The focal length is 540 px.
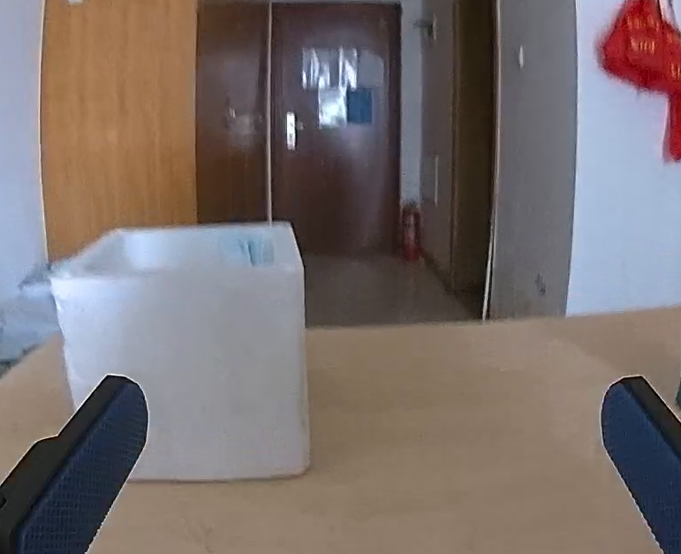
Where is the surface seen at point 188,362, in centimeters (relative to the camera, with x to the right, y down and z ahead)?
(-10.1, 5.8, 35.2)

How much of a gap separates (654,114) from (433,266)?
233.9 cm

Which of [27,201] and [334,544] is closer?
[334,544]

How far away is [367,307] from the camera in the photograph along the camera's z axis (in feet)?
10.376

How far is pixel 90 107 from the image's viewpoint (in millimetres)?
1648

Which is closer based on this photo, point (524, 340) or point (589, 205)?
point (524, 340)

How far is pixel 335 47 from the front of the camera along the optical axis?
3.958m

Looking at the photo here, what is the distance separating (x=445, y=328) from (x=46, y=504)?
64.9 cm

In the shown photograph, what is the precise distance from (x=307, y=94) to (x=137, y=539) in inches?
159.71

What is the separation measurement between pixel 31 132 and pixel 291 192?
2.731 meters

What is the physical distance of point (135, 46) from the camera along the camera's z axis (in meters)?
1.603

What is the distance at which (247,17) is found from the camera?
8.962 ft

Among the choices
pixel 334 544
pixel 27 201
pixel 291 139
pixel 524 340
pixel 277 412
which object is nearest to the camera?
pixel 334 544

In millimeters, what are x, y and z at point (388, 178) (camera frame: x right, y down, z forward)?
(375, -777, 4231)

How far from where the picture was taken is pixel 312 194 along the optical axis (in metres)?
4.241

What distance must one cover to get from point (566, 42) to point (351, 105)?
2.597 metres

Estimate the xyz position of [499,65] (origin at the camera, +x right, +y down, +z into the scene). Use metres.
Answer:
(0.739, -0.976, 2.321)

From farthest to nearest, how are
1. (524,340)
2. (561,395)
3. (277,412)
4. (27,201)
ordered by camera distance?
1. (27,201)
2. (524,340)
3. (561,395)
4. (277,412)

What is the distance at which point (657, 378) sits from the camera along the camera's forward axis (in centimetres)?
50.3

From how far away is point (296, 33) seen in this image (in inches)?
154.26

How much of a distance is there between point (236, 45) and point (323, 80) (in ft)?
5.566

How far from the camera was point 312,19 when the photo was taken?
3894 mm

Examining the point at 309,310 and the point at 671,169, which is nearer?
the point at 671,169
